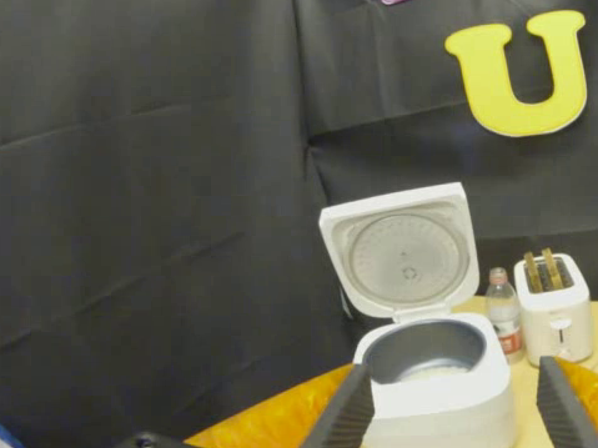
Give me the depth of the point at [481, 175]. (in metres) It's 0.947 m away.
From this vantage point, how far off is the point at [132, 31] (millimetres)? Looks like 923 mm.
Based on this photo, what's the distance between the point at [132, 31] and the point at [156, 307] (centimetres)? I'd say 80.1 cm.
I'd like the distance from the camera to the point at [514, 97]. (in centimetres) Its depth is about 81.6 cm.
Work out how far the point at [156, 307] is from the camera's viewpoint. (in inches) It's 37.8 in away.
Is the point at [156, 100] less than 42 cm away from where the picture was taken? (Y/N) N
